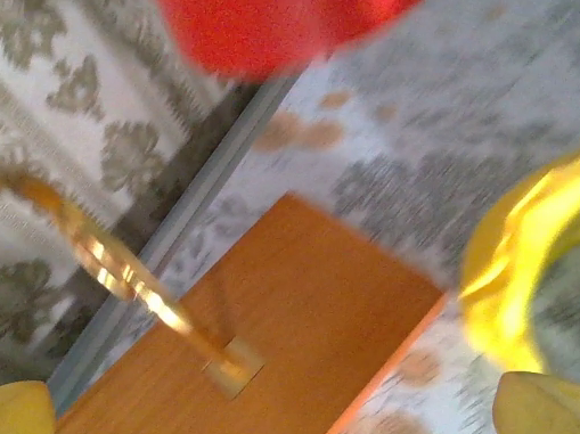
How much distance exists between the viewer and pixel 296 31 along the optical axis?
11.0cm

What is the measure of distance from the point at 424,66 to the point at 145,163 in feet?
0.796

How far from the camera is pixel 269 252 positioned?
274 millimetres

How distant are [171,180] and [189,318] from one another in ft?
0.787

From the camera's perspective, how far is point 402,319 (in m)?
0.228

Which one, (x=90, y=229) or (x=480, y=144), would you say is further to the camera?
(x=480, y=144)

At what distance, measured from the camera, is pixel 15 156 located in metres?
0.284

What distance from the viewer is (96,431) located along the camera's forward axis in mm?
233

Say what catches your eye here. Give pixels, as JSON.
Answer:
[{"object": "yellow ring", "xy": [516, 265]}]

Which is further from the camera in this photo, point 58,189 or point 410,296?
point 58,189

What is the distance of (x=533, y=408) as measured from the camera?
0.271 feet

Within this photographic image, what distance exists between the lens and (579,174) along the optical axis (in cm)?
19.7

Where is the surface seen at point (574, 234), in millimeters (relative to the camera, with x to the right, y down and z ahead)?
(136, 8, 218)

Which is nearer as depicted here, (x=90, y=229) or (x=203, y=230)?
(x=90, y=229)

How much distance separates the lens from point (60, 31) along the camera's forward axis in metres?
0.292

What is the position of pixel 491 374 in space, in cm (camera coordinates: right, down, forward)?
(9.8, 7.7, 21.8)

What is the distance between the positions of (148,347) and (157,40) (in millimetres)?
246

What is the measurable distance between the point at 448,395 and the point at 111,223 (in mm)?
283
